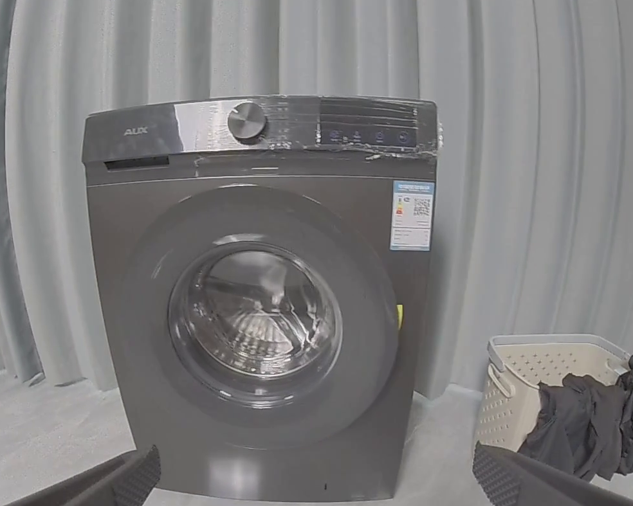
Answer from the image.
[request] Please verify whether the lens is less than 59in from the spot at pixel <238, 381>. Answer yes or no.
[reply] yes
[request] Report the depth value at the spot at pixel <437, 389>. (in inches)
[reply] ~42.3in
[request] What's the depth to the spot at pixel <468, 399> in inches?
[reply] ~42.1in
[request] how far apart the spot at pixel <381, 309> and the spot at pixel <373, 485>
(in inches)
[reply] ~17.6in
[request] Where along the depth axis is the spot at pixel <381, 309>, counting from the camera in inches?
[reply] ~20.1in
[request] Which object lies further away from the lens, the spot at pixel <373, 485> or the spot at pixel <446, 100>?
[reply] the spot at pixel <446, 100>
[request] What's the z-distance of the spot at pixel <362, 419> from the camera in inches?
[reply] ~23.5in
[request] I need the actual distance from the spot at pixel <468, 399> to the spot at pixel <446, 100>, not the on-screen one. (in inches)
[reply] ~39.1in
